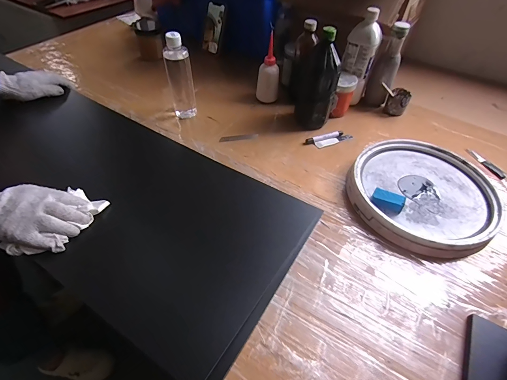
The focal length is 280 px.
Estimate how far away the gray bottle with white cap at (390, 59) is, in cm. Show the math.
Opposite edges: (401, 21), (371, 106)
Actual size ≈ 24.7 cm
Apparent size = √((401 - 371)² + (106 - 21)²) = 90 px
Depth = focal length · actual size / apparent size = 280 · 24.7 / 90 = 76.8 cm
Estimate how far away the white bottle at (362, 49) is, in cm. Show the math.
Opposite edges: (377, 22), (349, 104)
Actual size ≈ 23.0 cm
Apparent size = √((377 - 349)² + (104 - 22)²) = 87 px
Depth = focal length · actual size / apparent size = 280 · 23.0 / 87 = 74.0 cm
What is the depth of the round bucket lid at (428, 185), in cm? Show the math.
Opposite edges: (347, 196), (500, 197)
Actual size ≈ 32.3 cm
Apparent size = √((500 - 347)² + (197 - 196)²) = 153 px
Depth = focal length · actual size / apparent size = 280 · 32.3 / 153 = 59.1 cm
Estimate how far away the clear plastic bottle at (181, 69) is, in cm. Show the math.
Opposite edges: (171, 30), (188, 118)
Actual size ≈ 22.0 cm
Apparent size = √((188 - 171)² + (118 - 30)²) = 90 px
Depth = focal length · actual size / apparent size = 280 · 22.0 / 90 = 68.4 cm
